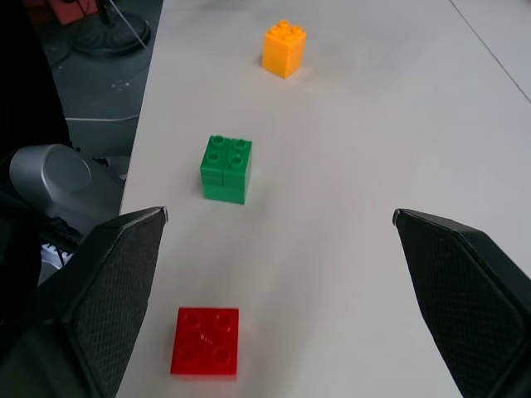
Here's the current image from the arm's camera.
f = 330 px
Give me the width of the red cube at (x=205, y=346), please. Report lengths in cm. 3.0cm
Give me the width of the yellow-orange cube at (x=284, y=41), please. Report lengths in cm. 4.0cm
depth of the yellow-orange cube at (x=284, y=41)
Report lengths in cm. 30.8cm
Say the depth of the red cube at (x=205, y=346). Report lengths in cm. 15.3cm
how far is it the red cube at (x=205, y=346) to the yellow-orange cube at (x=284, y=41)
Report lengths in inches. 10.8in
